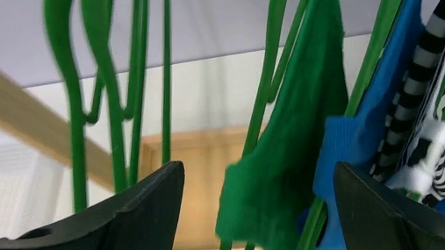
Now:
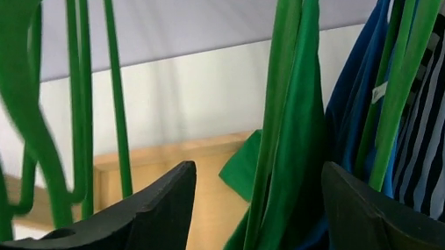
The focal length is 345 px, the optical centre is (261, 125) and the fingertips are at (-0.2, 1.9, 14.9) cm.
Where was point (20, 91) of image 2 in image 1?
[96, 27]
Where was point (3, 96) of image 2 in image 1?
[86, 28]
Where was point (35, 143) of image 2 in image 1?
[103, 68]
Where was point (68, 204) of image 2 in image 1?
[121, 120]
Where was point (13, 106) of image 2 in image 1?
[92, 36]
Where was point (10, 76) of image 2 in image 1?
[92, 16]
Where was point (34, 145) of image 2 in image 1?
[103, 69]
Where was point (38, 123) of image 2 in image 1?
[106, 54]
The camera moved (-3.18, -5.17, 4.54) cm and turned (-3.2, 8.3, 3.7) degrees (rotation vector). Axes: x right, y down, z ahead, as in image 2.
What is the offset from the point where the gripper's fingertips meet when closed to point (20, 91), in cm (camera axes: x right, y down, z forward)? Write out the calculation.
Same point in image 1: (96, 27)
Lens distortion: small
Corrected for the turn = (96, 27) rotated by (3.2, -8.3, -3.7) degrees = (18, 10)
Parallax in y = 10 - 91 = -81 px
Pixels from centre = 10 - 125 = -115 px
Depth = (focal length * move down - pixels from centre * move ahead) / parallax = (345 * (-5.17) - (-115) * 4.54) / (-81) = (-1783.65 - (-522.1)) / (-81) = -1261.55 / (-81) = 15.6 cm
Right of the camera ≈ -11.1 cm
Down from the camera ≈ -1.6 cm
From the fingertips = (right, down, depth) - fingertips = (-11.1, -1.6, 15.6) - (-0.2, 1.9, 14.9) = (-10.9, -3.5, 0.7) cm
Between the fingers? no
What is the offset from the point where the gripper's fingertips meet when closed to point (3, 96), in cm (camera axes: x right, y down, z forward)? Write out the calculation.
Same point in image 1: (86, 28)
Lens distortion: small
Corrected for the turn = (86, 28) rotated by (3.2, -8.3, -3.7) degrees = (6, 11)
Parallax in y = 11 - 96 = -85 px
Pixels from centre = 11 - 125 = -114 px
Depth = (focal length * move down - pixels from centre * move ahead) / parallax = (345 * (-5.17) - (-114) * 4.54) / (-85) = (-1783.65 - (-517.56)) / (-85) = -1266.09 / (-85) = 14.9 cm
Right of the camera = (x - centre x) * depth / focal length = (3 - 261) * 14.9 / 345 = -11.1 cm
Down from the camera = (y - centre y) * depth / focal length = (96 - 125) * 14.9 / 345 = -1.3 cm
From the fingertips = (right, down, depth) - fingertips = (-11.1, -1.3, 14.9) - (-0.2, 1.9, 14.9) = (-10.9, -3.2, 0.0) cm
Between the fingers? no
